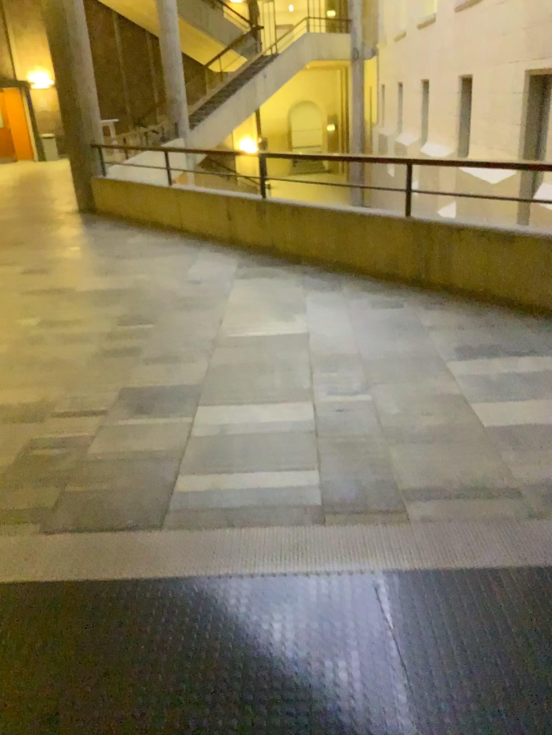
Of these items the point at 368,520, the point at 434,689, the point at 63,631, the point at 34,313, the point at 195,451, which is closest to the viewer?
the point at 434,689

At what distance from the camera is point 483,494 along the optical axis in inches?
90.8

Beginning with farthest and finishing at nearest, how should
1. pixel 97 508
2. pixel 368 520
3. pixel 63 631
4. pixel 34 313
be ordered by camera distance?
pixel 34 313, pixel 97 508, pixel 368 520, pixel 63 631

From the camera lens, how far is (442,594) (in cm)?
184

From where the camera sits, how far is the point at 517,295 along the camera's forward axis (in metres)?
4.18

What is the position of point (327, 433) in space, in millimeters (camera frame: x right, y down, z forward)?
(239, 334, 2775)

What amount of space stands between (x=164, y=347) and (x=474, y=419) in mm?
1920

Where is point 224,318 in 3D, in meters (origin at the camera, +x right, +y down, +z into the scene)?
(-0.35, -0.28, 4.23)

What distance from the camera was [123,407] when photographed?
3115mm

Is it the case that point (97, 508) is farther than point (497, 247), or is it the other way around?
point (497, 247)

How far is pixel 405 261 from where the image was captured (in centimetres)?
486

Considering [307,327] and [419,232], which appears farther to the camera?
[419,232]

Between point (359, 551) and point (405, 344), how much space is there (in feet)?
5.99

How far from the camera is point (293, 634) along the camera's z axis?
1720mm

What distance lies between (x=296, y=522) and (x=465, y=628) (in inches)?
27.6

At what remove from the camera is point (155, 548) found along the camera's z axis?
6.88ft

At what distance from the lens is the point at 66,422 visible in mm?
3018

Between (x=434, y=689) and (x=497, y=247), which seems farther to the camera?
(x=497, y=247)

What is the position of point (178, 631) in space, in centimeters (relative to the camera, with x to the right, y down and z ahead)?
(-28, 78, 176)

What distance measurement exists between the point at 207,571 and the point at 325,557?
388mm

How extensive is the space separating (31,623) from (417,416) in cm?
181

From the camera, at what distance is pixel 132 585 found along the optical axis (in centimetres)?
195

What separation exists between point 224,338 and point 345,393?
3.51 feet
